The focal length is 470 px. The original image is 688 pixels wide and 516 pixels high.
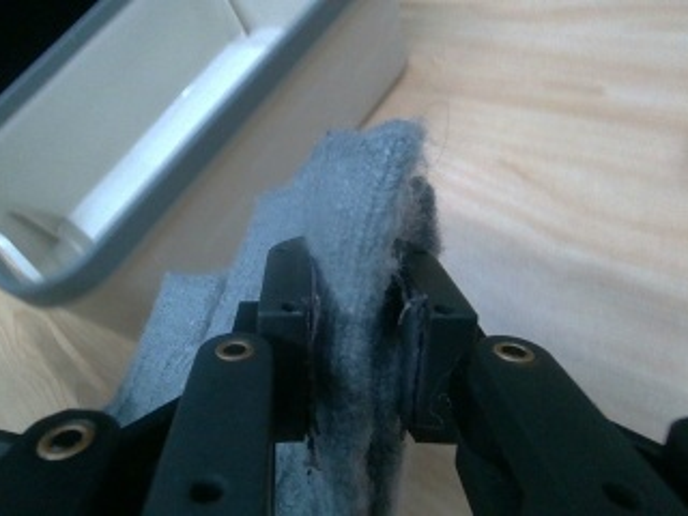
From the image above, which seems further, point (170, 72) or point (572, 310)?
point (170, 72)

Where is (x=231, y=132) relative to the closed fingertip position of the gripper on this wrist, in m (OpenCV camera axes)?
(-0.047, -0.063, 0.087)

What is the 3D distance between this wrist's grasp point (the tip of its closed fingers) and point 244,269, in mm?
38

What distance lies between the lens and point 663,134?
8.90 inches

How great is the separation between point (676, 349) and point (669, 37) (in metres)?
0.17

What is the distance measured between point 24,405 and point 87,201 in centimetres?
15.4

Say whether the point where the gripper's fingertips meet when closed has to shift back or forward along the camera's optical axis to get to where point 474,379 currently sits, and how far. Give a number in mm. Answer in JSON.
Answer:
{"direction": "back", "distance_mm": 40}

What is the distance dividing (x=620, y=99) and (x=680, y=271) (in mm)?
98

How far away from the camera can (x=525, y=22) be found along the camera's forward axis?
0.963 feet

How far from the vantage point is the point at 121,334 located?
0.22m

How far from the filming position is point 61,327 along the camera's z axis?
28.1cm

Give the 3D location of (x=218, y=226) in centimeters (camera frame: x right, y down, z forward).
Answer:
(-6.1, -1.5, 22.1)

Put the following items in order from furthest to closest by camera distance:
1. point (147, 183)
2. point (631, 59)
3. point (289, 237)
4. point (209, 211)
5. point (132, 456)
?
1. point (631, 59)
2. point (209, 211)
3. point (147, 183)
4. point (289, 237)
5. point (132, 456)

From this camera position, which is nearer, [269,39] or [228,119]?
[228,119]

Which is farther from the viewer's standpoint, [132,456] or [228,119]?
[228,119]

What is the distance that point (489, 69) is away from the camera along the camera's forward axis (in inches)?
11.12

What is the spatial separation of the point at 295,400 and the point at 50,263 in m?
0.30

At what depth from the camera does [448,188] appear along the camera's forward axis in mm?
246

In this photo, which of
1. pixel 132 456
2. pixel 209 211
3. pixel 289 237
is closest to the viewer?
pixel 132 456

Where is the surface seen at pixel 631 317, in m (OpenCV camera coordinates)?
(0.109, 0.023, 0.189)

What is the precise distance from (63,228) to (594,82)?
353mm

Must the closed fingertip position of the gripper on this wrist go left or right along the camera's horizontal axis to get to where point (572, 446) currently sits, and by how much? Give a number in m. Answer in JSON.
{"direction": "right", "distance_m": 0.028}

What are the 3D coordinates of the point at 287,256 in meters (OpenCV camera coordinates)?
(-0.012, 0.000, 0.098)

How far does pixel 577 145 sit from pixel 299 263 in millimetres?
195

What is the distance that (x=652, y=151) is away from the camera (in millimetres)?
224

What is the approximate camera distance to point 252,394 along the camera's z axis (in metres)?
0.06

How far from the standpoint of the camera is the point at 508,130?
0.26m
